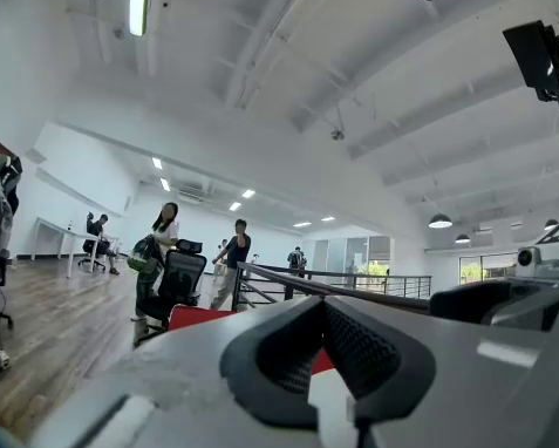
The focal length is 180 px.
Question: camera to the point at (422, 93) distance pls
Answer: 1.69 m.

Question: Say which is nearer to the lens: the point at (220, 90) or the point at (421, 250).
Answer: The point at (220, 90).

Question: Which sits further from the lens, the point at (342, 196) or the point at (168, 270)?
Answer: The point at (342, 196).

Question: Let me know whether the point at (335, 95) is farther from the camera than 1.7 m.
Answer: Yep.

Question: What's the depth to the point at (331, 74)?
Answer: 1.86 m.

